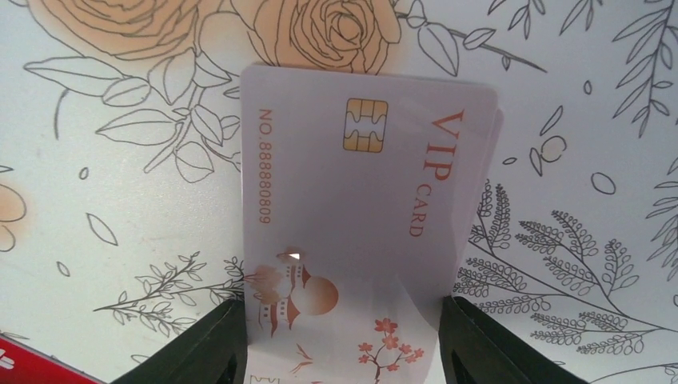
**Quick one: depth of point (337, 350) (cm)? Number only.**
9.9

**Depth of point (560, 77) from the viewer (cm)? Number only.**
7.1

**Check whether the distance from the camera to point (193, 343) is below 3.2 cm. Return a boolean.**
False

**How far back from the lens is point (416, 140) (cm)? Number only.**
7.5

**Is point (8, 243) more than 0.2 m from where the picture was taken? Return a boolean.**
False

